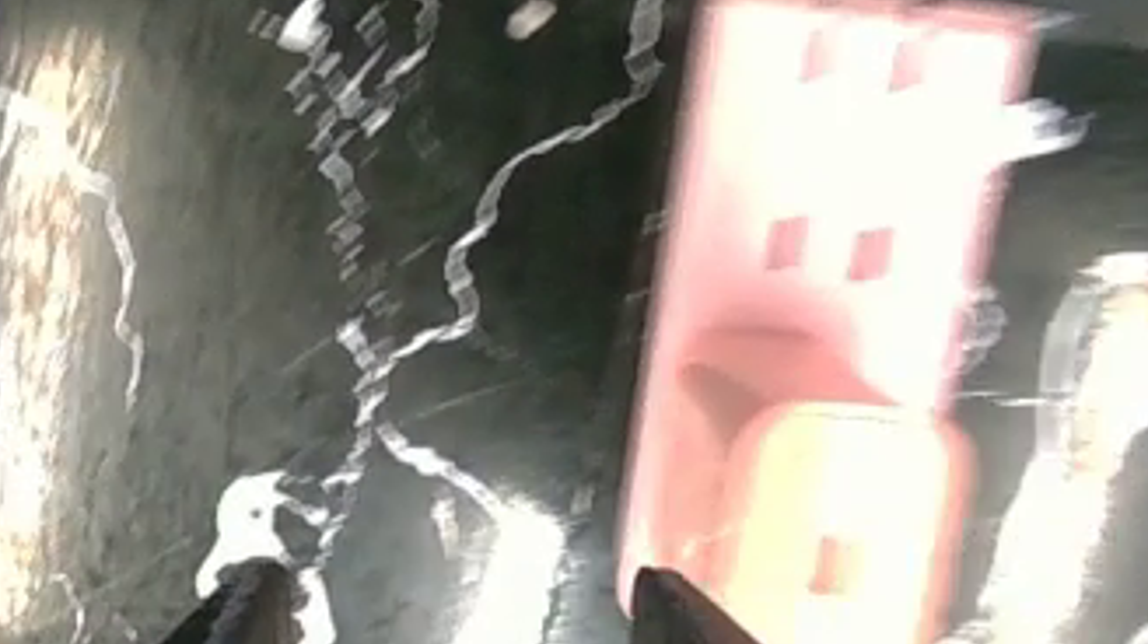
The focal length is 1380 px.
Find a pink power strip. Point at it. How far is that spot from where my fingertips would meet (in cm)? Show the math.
Where the fingertips would meet: at (455, 599), depth ≈ 14.9 cm
Pink power strip: at (845, 134), depth ≈ 20.5 cm
Forward = object depth − fingertip depth = 20.5 − 14.9 = 5.6 cm
Right of the fingertips ≈ 5.8 cm
Down from the fingertips ≈ -6.2 cm
Straight-line distance = √(forward² + right² + down²) = √(5.6² + 5.8² + (-6.2)²) = 10.2 cm
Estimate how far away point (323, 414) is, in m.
0.243
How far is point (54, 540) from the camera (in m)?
0.251
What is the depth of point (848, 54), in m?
0.204
